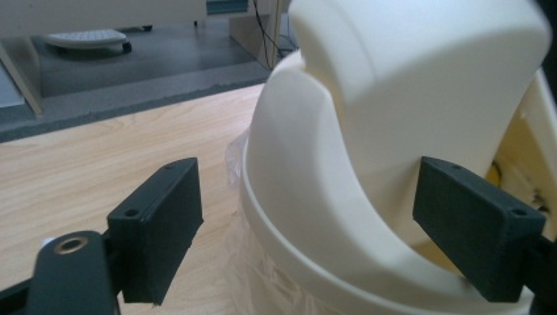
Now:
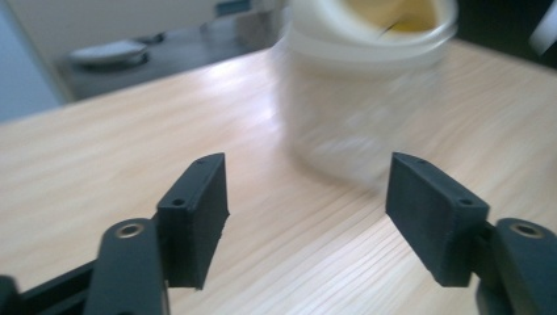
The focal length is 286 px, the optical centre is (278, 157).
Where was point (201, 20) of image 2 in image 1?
[192, 18]
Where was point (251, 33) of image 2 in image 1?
[246, 35]
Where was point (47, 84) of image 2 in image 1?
[0, 70]
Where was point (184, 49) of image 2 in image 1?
[172, 43]
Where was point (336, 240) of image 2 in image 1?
out of view
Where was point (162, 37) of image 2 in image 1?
[150, 26]
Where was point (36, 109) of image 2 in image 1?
out of view
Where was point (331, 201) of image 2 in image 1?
out of view
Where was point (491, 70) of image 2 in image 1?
hidden
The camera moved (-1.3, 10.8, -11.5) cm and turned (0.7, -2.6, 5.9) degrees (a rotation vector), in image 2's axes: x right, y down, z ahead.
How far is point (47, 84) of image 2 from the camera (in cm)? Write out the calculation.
Match in image 1: (0, 70)
Lens distortion: small
Corrected for the turn = (0, 70) rotated by (-0.7, 2.6, -5.9) degrees = (18, 104)
Shift in x = 18 - 47 = -29 px
Pixels from centre = 18 - 278 = -260 px
Depth = (focal length * move right - pixels from centre * move ahead) / shift = (286 * (-1.3) - (-260) * (-11.5)) / (-29) = (-371.8 - 2990) / (-29) = -3361.8 / (-29) = 115.9 cm
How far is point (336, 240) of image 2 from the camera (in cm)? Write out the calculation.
Match in image 1: out of view, so can't triangulate
Depth by eye: about 24.6 cm
